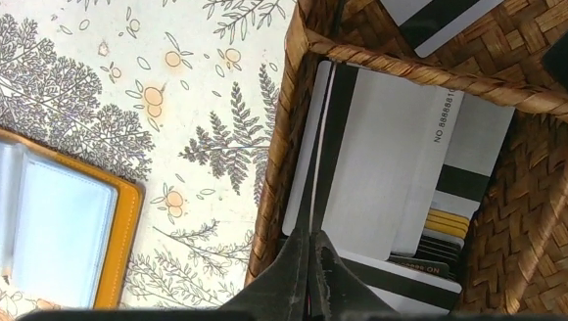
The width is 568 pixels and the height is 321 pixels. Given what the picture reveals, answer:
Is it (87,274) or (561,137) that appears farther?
(87,274)

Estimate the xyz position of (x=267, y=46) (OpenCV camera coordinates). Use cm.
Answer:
(-0.8, -5.7, 21.6)

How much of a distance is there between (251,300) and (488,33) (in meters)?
0.16

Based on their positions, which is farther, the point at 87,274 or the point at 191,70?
the point at 87,274

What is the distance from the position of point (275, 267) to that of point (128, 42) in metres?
0.18

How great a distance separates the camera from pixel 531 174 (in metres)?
0.15

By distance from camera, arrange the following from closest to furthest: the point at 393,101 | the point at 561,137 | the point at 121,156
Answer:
the point at 561,137 → the point at 393,101 → the point at 121,156

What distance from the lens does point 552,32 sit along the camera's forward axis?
17.8 centimetres

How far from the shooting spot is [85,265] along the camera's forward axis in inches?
10.55

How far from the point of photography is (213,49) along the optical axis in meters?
0.22

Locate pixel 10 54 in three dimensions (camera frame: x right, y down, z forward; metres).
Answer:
(-0.156, -0.061, 0.255)

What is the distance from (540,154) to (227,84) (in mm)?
150

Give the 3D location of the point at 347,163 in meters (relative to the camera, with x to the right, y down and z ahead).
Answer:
(0.028, 0.002, 0.187)

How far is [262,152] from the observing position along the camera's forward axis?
231 millimetres

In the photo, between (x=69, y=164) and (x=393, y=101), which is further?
(x=69, y=164)

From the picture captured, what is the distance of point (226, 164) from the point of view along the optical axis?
0.24 m

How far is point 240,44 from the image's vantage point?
21.9 cm

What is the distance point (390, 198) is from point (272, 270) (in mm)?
103

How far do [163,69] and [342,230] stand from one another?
0.419 feet

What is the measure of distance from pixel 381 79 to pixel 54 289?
248 mm

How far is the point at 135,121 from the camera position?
24.6cm

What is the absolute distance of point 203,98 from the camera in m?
0.23

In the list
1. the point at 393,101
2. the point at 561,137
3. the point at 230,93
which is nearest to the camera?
the point at 561,137
